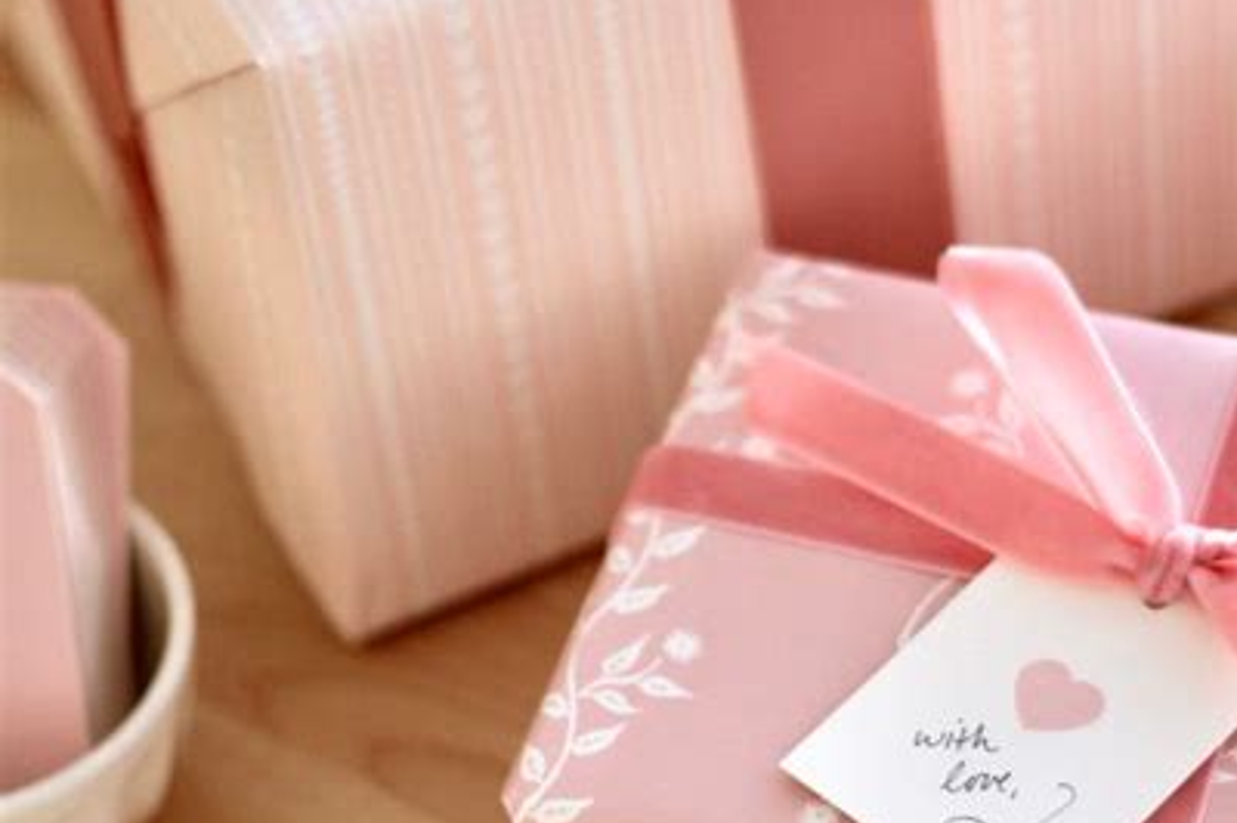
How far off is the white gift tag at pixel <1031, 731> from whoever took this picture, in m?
approximately 0.723 metres
